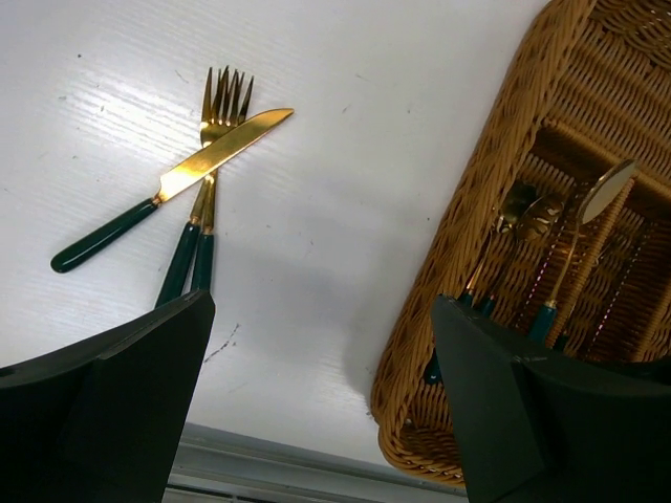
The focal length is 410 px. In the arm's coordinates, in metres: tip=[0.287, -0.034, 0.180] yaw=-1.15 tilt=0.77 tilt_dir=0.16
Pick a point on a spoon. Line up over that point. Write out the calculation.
Spoon: pixel (609, 186)
Spot straight below the gripper: (275, 245)
Error right in the picture ≈ 0.234 m
Error up in the picture ≈ 0.046 m
Picture right, in the arm's axes = (cos(yaw), sin(yaw)) = (cos(-1.15), sin(-1.15)) = (0.408, -0.913)
Picture up, in the arm's axes = (-sin(yaw), cos(yaw)) = (0.913, 0.408)
Move = error right × picture right + error up × picture up = 0.234 × (0.408, -0.913) + 0.046 × (0.913, 0.408) = (0.137, -0.195) m
Target = tip + move = (0.287, -0.034) + (0.137, -0.195) = (0.424, -0.229) m
Distance to move = √(0.137² + (-0.195)²) = 0.238 m
Lined up to begin with (within 0.02 m)? 0.238 ≥ 0.02, so no
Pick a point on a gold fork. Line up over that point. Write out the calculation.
Gold fork: pixel (217, 121)
Spot straight below the gripper: (275, 245)
Error right in the picture ≈ -0.039 m
Error up in the picture ≈ 0.089 m
Picture right, in the arm's axes = (cos(yaw), sin(yaw)) = (cos(-1.15), sin(-1.15)) = (0.408, -0.913)
Picture up, in the arm's axes = (-sin(yaw), cos(yaw)) = (0.913, 0.408)
Move = error right × picture right + error up × picture up = -0.039 × (0.408, -0.913) + 0.089 × (0.913, 0.408) = (0.065, 0.072) m
Target = tip + move = (0.287, -0.034) + (0.065, 0.072) = (0.352, 0.038) m
Distance to move = √(0.065² + 0.072²) = 0.097 m
Lined up to begin with (within 0.02 m)? 0.097 ≥ 0.02, so no
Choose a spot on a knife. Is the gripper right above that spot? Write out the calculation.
Knife: pixel (192, 170)
Spot straight below the gripper: (275, 245)
Error right in the picture ≈ -0.057 m
Error up in the picture ≈ 0.055 m
Picture right, in the arm's axes = (cos(yaw), sin(yaw)) = (cos(-1.15), sin(-1.15)) = (0.408, -0.913)
Picture up, in the arm's axes = (-sin(yaw), cos(yaw)) = (0.913, 0.408)
Move = error right × picture right + error up × picture up = -0.057 × (0.408, -0.913) + 0.055 × (0.913, 0.408) = (0.027, 0.074) m
Target = tip + move = (0.287, -0.034) + (0.027, 0.074) = (0.314, 0.040) m
Distance to move = √(0.027² + 0.074²) = 0.079 m
Lined up (within 0.02 m)? 0.079 ≥ 0.02, so no
